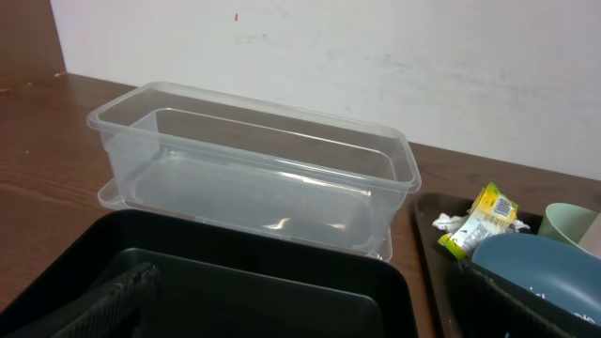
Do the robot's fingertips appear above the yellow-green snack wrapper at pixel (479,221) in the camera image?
No.

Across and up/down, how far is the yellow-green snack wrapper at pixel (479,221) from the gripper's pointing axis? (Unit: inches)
Right: 8.0 inches, down: 5.3 inches.

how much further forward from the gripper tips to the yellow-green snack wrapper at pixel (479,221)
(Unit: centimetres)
21.8 centimetres.

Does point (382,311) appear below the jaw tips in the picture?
Yes.

